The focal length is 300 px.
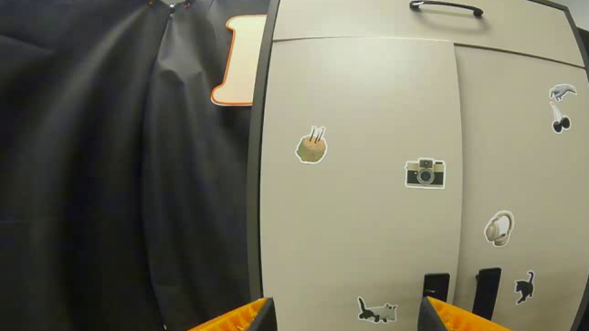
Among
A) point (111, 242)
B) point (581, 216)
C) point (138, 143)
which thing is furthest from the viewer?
point (138, 143)

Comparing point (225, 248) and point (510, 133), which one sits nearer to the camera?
point (510, 133)

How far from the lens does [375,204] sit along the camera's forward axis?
0.316 m

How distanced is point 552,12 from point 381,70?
0.363 metres

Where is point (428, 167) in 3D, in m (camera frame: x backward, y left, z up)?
(-0.303, -0.150, -0.002)

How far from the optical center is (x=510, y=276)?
0.271 m

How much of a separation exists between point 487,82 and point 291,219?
1.045ft

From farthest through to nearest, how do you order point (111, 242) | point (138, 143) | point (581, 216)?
point (138, 143) > point (111, 242) > point (581, 216)

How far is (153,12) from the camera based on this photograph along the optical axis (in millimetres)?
704

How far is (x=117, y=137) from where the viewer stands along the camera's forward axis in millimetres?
644

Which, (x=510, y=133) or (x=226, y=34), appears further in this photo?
(x=226, y=34)

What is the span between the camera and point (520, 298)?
26.1 cm

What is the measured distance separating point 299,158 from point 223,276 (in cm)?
55.5

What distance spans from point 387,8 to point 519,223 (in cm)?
37.9

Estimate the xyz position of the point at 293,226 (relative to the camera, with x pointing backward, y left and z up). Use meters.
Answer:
(-0.343, 0.003, -0.083)

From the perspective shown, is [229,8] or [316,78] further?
[229,8]

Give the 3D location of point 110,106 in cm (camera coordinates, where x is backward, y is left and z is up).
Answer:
(-61.6, 46.8, 16.6)

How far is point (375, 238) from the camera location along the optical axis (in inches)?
12.34

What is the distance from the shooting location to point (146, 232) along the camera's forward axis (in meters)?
0.714

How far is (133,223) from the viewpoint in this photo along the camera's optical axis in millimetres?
684

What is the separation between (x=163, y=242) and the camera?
71.8 cm

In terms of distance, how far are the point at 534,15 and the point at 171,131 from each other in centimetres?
85.9

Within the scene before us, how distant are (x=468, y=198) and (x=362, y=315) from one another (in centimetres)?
21.1
